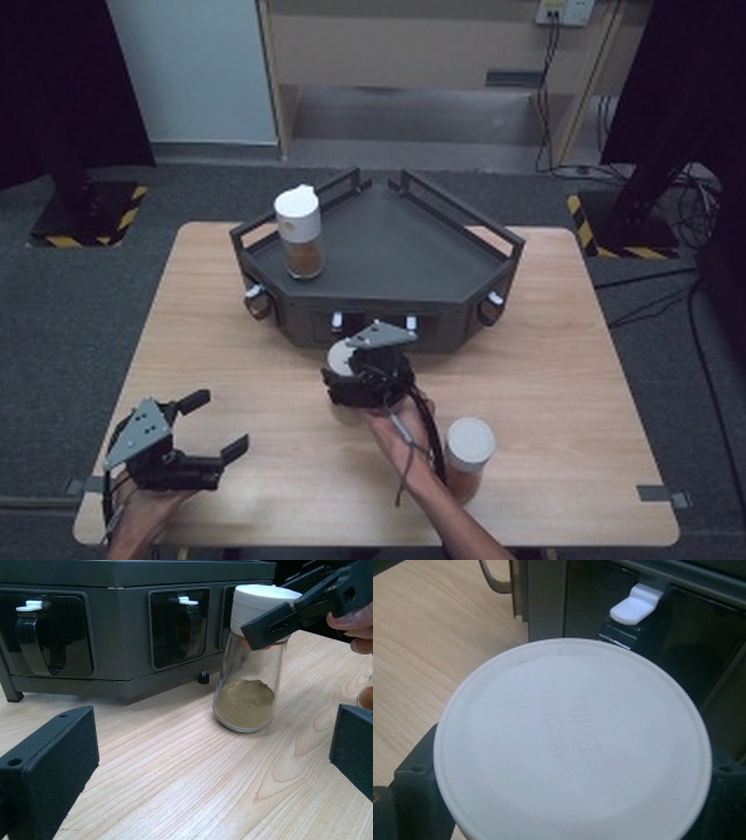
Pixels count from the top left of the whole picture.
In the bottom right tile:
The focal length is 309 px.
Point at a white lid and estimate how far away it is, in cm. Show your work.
Pixel: (573, 760)
Edge pixels: (434, 762), (711, 762)
Apparent size = 711 - 434 = 277 px
Actual size ≈ 6.5 cm
Depth = focal length * actual size / apparent size = 309 * 6.5 / 277 = 7.3 cm
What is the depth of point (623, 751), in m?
0.074
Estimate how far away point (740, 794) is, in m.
0.072
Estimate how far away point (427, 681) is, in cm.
32.5
